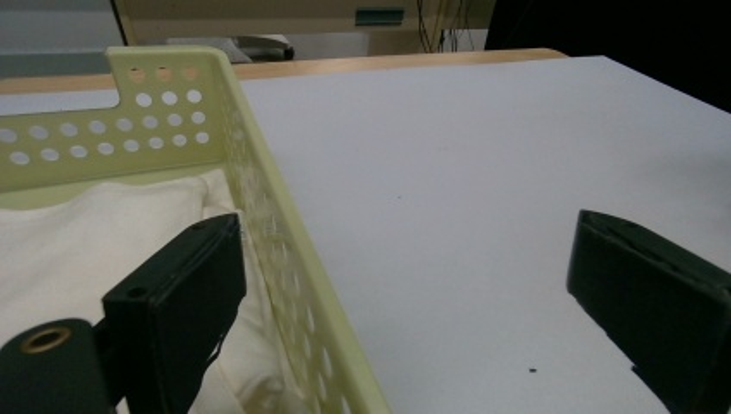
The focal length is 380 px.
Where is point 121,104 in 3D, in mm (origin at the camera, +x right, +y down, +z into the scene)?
(-155, -65, 235)

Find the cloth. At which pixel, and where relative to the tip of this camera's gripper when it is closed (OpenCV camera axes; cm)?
(95, 233), offset (-14.8, 0.6, 7.6)

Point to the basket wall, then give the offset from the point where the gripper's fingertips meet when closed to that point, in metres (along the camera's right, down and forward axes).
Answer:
(276, 225), offset (-0.044, -0.001, 0.033)

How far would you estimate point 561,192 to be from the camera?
30.6cm

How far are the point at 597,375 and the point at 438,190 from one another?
6.06 inches

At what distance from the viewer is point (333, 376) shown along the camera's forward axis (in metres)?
0.104

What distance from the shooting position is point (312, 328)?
0.387ft

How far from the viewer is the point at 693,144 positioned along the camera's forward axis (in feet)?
1.307

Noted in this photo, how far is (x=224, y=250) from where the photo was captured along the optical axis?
8.2cm

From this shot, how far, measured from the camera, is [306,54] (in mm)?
2054

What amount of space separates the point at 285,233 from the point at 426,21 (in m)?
1.663

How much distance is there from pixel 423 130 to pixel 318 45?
6.680 feet

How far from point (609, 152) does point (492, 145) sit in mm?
121

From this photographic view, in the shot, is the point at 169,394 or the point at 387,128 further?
the point at 387,128

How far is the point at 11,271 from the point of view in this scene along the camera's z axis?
169mm

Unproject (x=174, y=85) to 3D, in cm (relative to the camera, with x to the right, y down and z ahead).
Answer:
(-12.4, -7.9, 24.1)

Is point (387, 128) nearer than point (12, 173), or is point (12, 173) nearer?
point (12, 173)

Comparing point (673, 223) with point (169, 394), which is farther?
point (673, 223)

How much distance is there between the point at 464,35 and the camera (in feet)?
5.527
